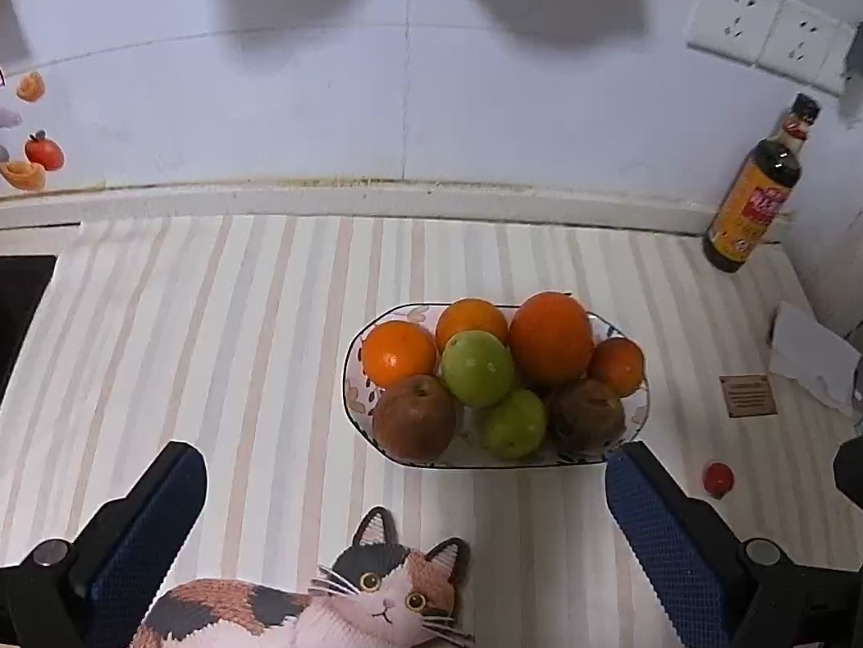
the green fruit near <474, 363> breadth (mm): 61
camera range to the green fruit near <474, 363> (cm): 37.3
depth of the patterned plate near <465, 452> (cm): 40.9
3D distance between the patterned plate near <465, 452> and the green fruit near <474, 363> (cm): 8.8
